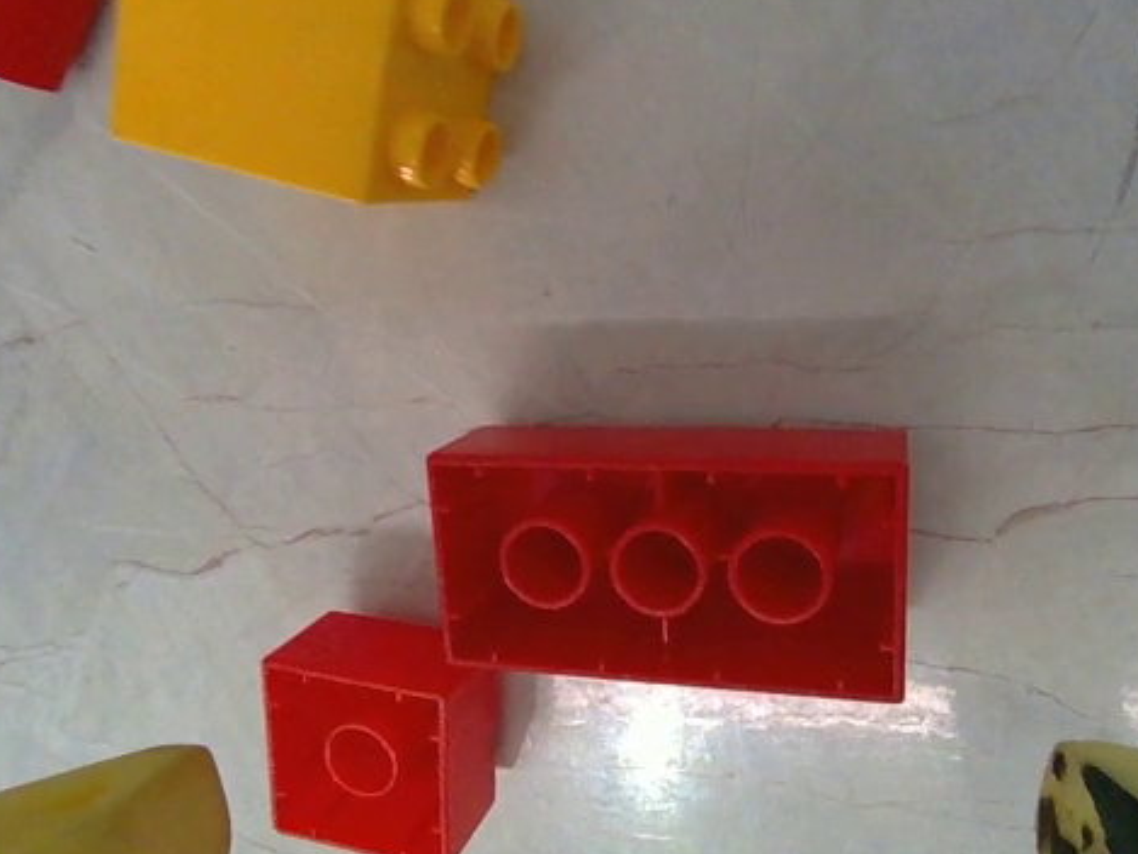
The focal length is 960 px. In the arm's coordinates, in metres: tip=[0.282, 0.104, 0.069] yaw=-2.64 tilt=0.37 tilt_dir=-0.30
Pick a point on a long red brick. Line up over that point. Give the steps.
Long red brick: at (673, 559)
Where the gripper would land: (699, 645)
Gap right in the picture ≈ -0.005 m
Gap up in the picture ≈ 0.010 m
Picture right, in the arm's axes = (cos(yaw), sin(yaw)) = (cos(-2.64), sin(-2.64)) = (-0.877, -0.481)
Picture up, in the arm's axes = (-sin(yaw), cos(yaw)) = (0.481, -0.877)
Move = gap right × picture right + gap up × picture up = -0.005 × (-0.877, -0.481) + 0.010 × (0.481, -0.877) = (0.009, -0.006) m
Target = tip + move = (0.282, 0.104) + (0.009, -0.006) = (0.291, 0.098) m
Distance to move = √(0.009² + (-0.006)²) = 0.011 m
Lined up before the move (within 0.02 m)? 0.011 < 0.02, so yes
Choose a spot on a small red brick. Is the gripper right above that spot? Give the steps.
Small red brick: at (377, 729)
Where the gripper would land: (699, 645)
Gap right in the picture ≈ -0.050 m
Gap up in the picture ≈ -0.019 m
Picture right, in the arm's axes = (cos(yaw), sin(yaw)) = (cos(-2.64), sin(-2.64)) = (-0.877, -0.481)
Picture up, in the arm's axes = (-sin(yaw), cos(yaw)) = (0.481, -0.877)
Move = gap right × picture right + gap up × picture up = -0.050 × (-0.877, -0.481) + (-0.019) × (0.481, -0.877) = (0.035, 0.041) m
Target = tip + move = (0.282, 0.104) + (0.035, 0.041) = (0.317, 0.145) m
Distance to move = √(0.035² + 0.041²) = 0.054 m
Lined up (within 0.02 m)? 0.054 ≥ 0.02, so no
